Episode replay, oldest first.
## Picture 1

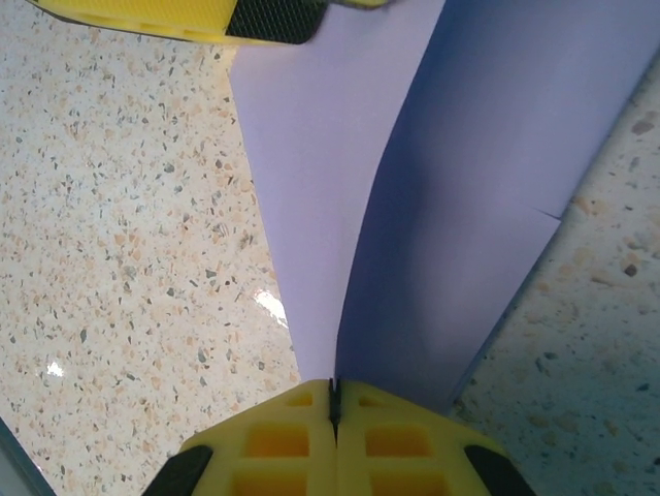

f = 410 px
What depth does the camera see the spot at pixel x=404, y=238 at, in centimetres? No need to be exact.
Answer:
9 centimeters
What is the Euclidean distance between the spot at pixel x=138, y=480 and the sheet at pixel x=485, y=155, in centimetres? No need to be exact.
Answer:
15 centimeters
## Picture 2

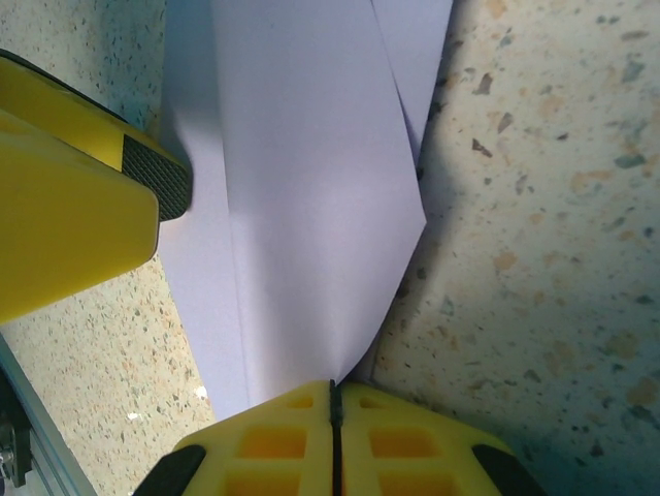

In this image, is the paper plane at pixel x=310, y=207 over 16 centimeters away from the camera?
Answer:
no
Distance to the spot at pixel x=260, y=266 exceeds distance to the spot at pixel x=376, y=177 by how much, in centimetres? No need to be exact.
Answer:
2 centimeters
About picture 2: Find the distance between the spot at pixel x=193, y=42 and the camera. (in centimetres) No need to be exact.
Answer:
11 centimeters
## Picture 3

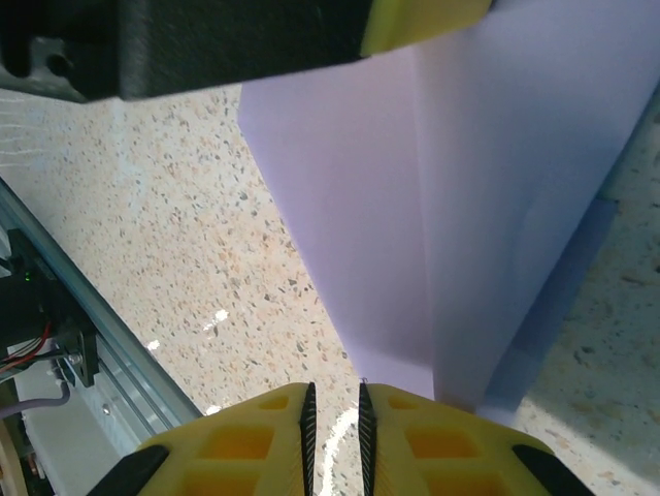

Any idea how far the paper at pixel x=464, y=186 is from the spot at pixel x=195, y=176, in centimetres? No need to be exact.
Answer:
12 centimeters
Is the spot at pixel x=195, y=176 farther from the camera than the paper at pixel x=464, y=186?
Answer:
yes
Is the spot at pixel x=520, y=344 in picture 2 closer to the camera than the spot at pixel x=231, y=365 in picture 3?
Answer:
yes
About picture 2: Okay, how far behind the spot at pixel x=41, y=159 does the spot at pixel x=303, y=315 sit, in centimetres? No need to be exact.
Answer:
3 centimeters
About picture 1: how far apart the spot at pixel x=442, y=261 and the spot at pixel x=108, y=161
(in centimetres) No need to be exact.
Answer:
12 centimeters
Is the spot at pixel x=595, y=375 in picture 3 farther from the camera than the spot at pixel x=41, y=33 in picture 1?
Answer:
no
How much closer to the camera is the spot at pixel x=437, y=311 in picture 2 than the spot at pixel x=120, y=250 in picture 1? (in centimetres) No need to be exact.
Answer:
6 centimeters
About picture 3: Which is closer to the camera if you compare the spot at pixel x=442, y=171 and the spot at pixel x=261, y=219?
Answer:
the spot at pixel x=442, y=171
